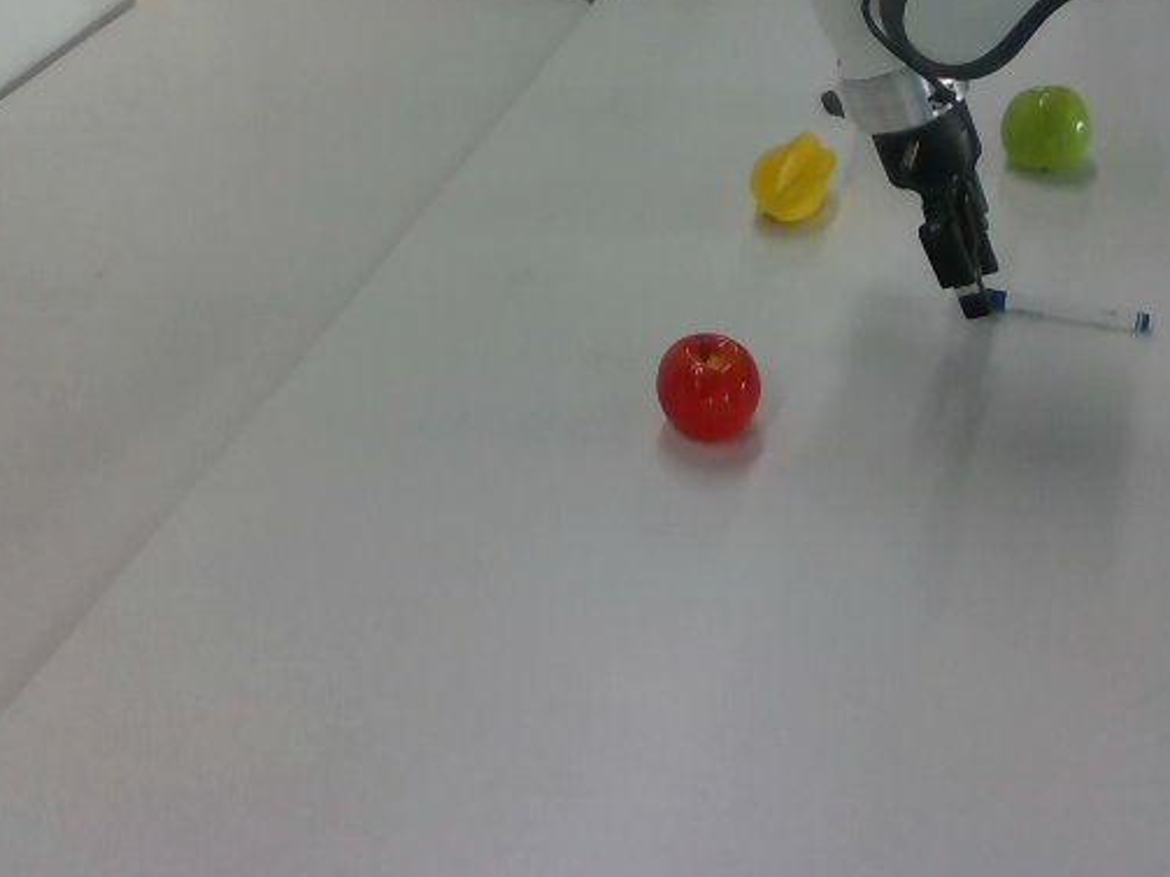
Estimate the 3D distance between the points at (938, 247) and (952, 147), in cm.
7.6
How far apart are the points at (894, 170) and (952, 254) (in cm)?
7.9
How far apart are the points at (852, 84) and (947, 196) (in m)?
0.114
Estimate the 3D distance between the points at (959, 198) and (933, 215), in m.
0.032
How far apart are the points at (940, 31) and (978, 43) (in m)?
0.025
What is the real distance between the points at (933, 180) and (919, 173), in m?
0.012
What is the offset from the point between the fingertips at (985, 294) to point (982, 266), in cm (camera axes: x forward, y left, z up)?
2.2, -0.5, 2.4
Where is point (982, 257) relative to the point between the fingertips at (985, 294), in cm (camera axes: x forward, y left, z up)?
1.8, -0.3, 3.1
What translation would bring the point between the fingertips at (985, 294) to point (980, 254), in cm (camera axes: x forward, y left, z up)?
1.7, -0.1, 3.3
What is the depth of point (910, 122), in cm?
105.7
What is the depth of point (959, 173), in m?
1.081
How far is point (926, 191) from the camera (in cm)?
109.0
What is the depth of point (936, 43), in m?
0.923
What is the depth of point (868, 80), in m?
1.052
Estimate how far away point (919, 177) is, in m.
1.086
